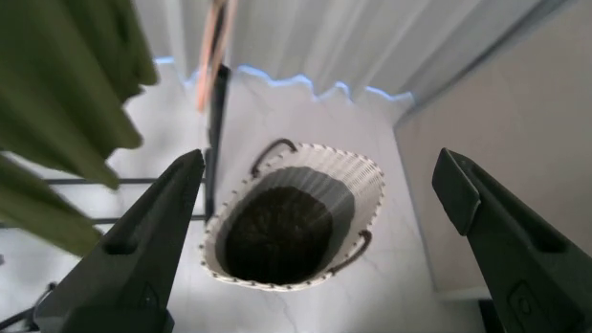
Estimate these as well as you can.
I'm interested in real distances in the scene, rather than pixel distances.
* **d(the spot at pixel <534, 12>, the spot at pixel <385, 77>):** 61 centimetres
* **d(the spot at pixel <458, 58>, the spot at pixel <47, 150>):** 153 centimetres
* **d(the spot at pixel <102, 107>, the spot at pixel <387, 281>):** 117 centimetres
